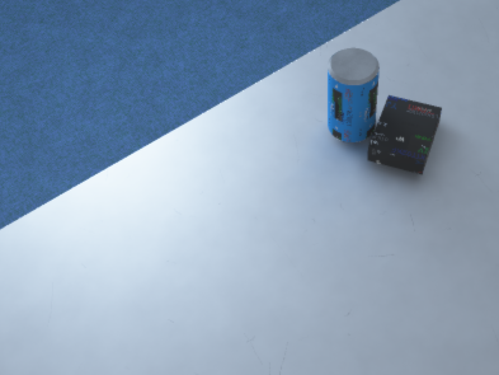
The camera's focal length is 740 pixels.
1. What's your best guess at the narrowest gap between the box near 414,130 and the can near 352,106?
0.5 centimeters
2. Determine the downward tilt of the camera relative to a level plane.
54°
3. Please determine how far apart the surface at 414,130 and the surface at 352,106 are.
9.8 centimeters
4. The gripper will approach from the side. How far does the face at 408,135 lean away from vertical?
90°
